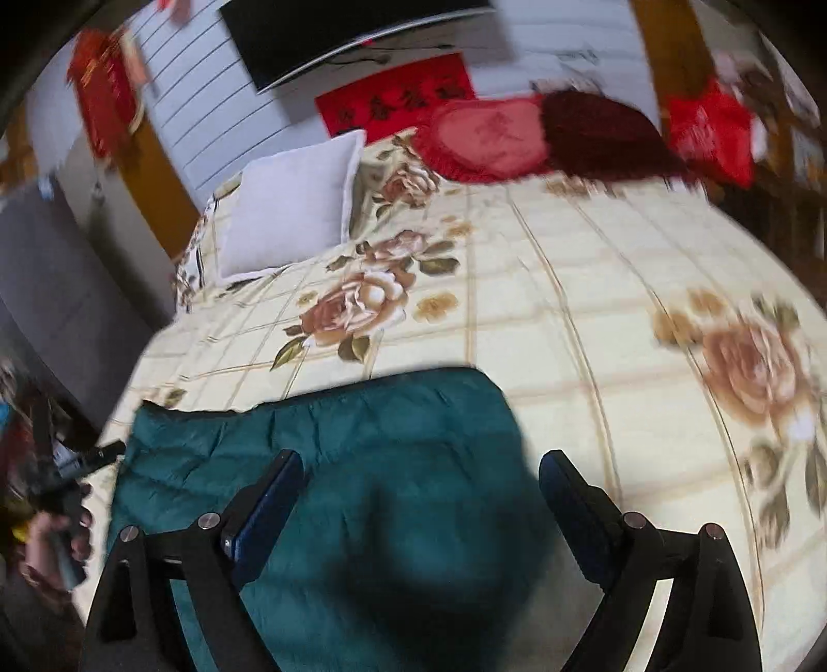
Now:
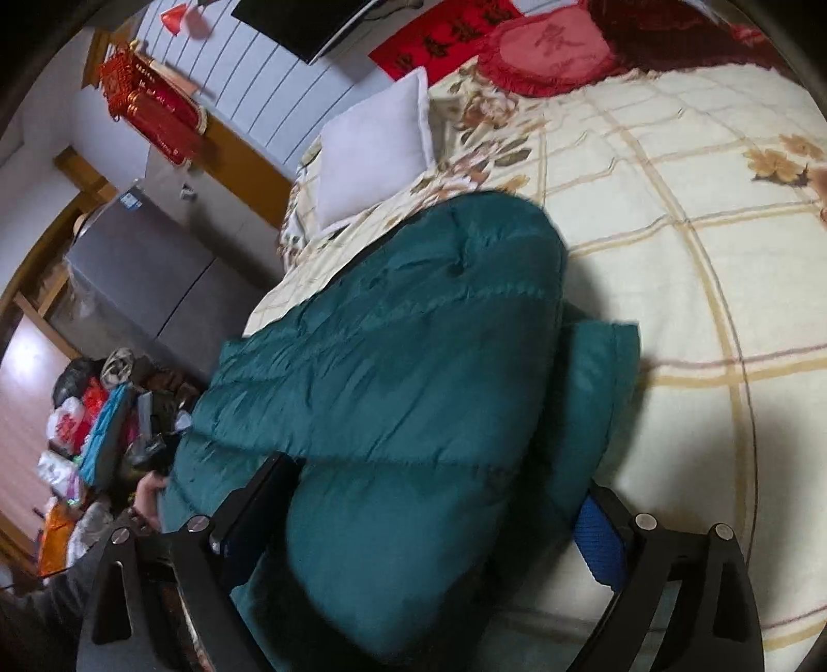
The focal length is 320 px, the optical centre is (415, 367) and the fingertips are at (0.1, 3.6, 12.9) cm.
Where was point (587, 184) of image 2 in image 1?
[515, 328]
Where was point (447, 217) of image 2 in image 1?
[432, 393]
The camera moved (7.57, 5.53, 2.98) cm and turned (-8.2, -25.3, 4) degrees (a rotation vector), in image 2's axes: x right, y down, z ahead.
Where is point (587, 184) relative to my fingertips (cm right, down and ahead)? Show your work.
In image 1: (515, 328)
Lens distortion: too large to triangulate
Depth by eye ≈ 19.5 cm
Right of the camera ≈ 13.6 cm
Down from the camera ≈ -14.4 cm
From the fingertips = (right, down, depth) - fingertips = (13.6, -14.4, 19.5) - (0.1, 3.6, 12.9) = (13.5, -18.0, 6.6) cm
Would closing now pinch that exact spot? no
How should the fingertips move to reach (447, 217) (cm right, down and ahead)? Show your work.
In image 1: (432, 393)
Lens distortion: small
With the camera's turn undone = (432, 393) rotated by (8.2, 25.3, -4) degrees = (588, 340)
Disparity in x = 588 - 447 = 141 px
Pixels from centre = 588 - 415 = 173 px
Depth = (focal length · move right - pixels from centre · move ahead) / disparity = (320 · 7.57 - 173 · 2.98) / 141 = (2422.4 - 515.54) / 141 = 1906.86 / 141 = 13.5 cm
Right of the camera ≈ 1.5 cm
Down from the camera ≈ -6.9 cm
From the fingertips = (right, down, depth) - fingertips = (1.5, -6.9, 13.5) - (0.1, 3.6, 12.9) = (1.4, -10.5, 0.6) cm
Would closing now pinch that exact spot? no
